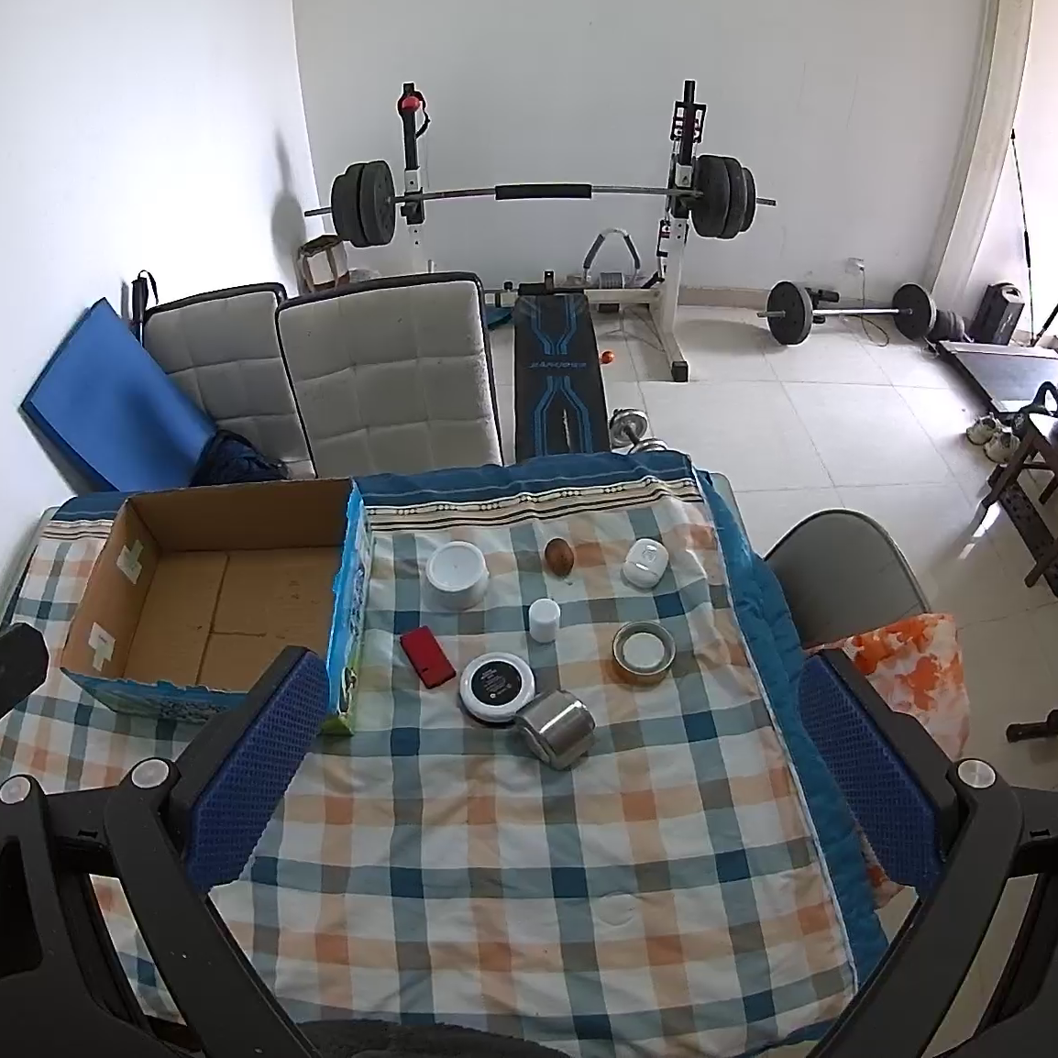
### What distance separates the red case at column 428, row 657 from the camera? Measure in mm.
Around 568 millimetres.

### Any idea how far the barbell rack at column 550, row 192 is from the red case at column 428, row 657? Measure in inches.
approx 67.3 inches

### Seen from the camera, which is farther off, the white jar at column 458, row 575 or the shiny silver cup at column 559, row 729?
Farther: the white jar

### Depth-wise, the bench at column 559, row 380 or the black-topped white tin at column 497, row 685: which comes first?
The black-topped white tin is nearer.

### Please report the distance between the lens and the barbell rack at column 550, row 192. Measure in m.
1.776 metres, roughly.

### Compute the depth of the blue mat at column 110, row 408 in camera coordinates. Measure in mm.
It's about 845 millimetres away.

